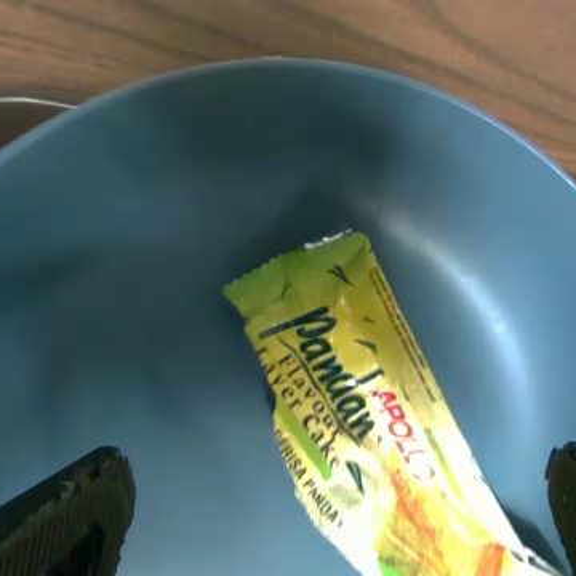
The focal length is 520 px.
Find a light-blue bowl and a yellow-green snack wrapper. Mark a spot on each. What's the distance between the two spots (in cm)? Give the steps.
Light-blue bowl: at (36, 343), depth ~ 12.3 cm
Yellow-green snack wrapper: at (391, 488), depth ~ 13.8 cm
Gap in the image plane ~ 9.5 cm
Depth gap = 13.8 - 12.3 = 1.5 cm
Straight-line distance = sqrt(gap in the image plane**2 + depth gap**2) = sqrt(9.5**2 + 1.5**2) = 9.6 cm
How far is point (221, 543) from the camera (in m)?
0.15
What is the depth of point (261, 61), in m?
0.12
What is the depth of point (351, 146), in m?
0.15
